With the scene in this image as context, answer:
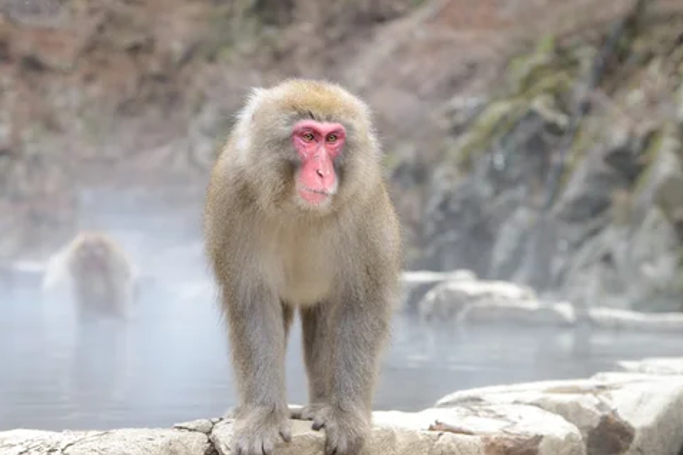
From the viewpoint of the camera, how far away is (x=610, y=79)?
34.1 feet

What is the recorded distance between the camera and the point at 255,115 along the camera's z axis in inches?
98.0

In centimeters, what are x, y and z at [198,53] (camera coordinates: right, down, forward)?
(-267, -324, 1841)

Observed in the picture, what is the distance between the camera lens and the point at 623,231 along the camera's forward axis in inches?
344

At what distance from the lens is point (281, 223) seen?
2.47 m

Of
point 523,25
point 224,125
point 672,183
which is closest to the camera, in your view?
point 672,183

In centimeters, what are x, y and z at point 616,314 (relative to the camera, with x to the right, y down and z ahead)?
(196, 62, 717)

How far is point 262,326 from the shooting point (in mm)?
2453

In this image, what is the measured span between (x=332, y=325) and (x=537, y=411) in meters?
0.84

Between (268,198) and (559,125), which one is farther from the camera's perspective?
(559,125)

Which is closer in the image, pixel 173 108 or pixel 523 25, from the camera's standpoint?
pixel 523 25

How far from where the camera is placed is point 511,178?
10.4 m

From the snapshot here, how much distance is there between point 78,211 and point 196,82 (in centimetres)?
323

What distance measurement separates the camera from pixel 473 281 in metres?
8.19

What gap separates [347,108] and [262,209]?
1.07ft

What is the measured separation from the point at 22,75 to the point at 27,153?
1937 mm

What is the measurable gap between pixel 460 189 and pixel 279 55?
7347 millimetres

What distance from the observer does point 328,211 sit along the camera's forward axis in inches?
94.2

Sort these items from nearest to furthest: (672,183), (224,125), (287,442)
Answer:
(287,442), (672,183), (224,125)

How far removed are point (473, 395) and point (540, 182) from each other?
7.21 meters

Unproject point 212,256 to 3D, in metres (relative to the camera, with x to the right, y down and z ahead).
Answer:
(-0.34, 0.08, 2.60)

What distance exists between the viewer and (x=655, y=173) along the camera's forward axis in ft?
28.5

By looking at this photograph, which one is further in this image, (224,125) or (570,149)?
(224,125)
